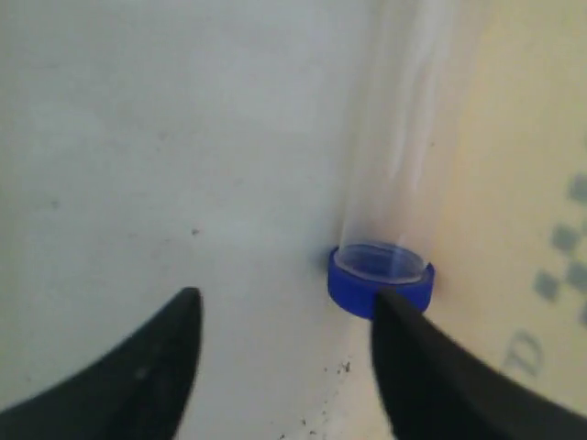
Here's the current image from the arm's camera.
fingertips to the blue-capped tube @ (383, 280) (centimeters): 4
